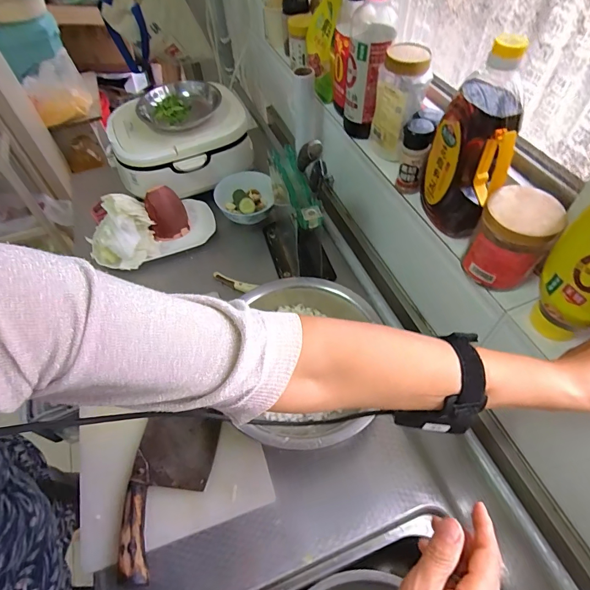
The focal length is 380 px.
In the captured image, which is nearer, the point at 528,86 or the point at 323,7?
the point at 528,86

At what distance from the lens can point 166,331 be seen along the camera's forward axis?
0.237 m

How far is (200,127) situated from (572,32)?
32.11 inches

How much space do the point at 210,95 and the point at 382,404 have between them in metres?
1.121

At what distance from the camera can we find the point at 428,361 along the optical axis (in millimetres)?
296

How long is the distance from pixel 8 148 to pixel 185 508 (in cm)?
203.2

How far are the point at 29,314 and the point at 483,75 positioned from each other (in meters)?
0.533

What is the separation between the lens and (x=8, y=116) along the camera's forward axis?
1.764 meters

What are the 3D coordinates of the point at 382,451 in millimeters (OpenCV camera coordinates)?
(144, 259, 630)

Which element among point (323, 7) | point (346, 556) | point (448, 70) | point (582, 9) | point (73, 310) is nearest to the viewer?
point (73, 310)

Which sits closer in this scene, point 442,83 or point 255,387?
point 255,387

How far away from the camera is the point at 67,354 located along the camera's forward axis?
21.6 centimetres

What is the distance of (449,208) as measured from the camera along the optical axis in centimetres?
54.3

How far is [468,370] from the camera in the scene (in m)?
0.314

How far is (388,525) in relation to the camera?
56.1 centimetres

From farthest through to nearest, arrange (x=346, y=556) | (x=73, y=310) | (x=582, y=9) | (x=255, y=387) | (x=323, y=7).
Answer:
(x=323, y=7) > (x=346, y=556) > (x=582, y=9) > (x=255, y=387) > (x=73, y=310)

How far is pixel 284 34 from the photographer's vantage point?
1244 mm

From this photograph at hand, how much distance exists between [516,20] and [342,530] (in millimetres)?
734

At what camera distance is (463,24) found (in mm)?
588

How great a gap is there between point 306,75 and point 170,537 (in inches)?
36.07

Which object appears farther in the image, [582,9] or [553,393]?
[582,9]

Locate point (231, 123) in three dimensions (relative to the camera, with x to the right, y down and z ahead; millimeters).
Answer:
(-175, -475, 1046)

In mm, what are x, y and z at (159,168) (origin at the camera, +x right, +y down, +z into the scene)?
(-351, -328, 980)
